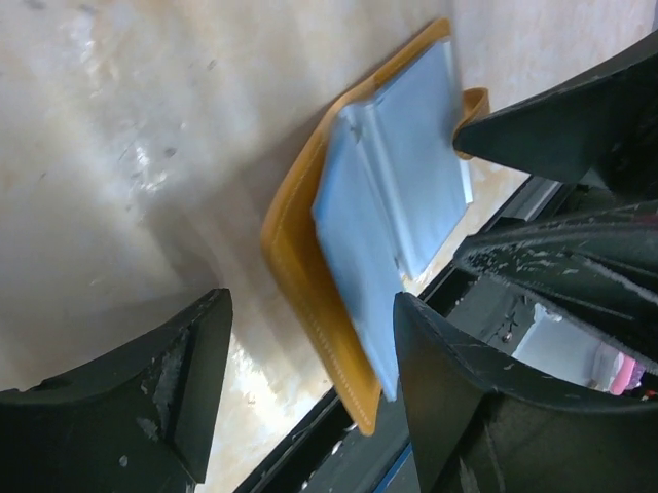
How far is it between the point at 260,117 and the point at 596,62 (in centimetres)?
36.5

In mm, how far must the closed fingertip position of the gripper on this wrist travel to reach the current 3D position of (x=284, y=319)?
31

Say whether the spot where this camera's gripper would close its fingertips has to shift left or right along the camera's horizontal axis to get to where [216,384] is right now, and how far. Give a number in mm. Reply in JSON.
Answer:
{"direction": "left", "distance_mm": 26}

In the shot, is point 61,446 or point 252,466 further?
point 252,466

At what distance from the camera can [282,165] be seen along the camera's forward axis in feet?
0.515

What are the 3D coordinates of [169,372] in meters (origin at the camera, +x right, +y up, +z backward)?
(-0.032, -0.025, -0.088)

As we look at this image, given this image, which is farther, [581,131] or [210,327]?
[581,131]

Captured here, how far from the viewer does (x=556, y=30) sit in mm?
306

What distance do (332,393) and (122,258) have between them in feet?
0.444

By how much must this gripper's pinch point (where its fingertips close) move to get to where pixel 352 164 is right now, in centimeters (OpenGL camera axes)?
(1.5, 4.9, -1.1)

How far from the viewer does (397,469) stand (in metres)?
0.276

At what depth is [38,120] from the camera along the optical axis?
0.100 m

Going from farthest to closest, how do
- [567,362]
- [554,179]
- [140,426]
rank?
[567,362]
[554,179]
[140,426]

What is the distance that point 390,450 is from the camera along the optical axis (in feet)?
0.879

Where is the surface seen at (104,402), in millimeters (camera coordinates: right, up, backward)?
(-31, -22, -60)

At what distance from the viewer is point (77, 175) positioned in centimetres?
10.9

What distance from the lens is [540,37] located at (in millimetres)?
290

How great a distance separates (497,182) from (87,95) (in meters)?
0.253

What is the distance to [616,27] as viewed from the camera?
1.307ft

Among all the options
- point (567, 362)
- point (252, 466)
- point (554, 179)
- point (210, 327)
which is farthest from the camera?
point (567, 362)

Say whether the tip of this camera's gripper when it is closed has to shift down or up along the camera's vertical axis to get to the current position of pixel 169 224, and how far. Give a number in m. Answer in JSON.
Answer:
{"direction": "up", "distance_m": 0.026}

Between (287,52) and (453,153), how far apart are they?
0.110 metres

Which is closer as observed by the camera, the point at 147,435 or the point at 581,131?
the point at 147,435

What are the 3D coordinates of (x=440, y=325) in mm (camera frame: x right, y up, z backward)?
(27, -20, -112)

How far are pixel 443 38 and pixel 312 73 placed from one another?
8.3 cm

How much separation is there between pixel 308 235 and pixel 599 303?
0.336 ft

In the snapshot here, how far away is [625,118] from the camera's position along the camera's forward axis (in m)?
0.187
